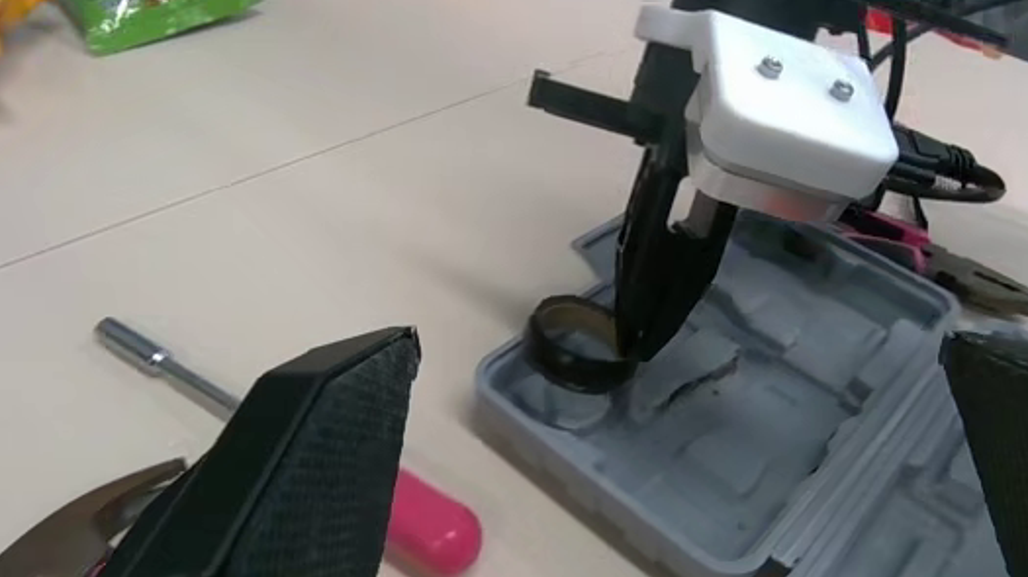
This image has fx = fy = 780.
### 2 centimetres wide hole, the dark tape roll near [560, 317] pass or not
no

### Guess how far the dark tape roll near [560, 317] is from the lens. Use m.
0.278 metres

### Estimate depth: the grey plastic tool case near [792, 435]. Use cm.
28.9 centimetres

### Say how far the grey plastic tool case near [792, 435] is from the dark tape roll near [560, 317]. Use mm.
96 millimetres

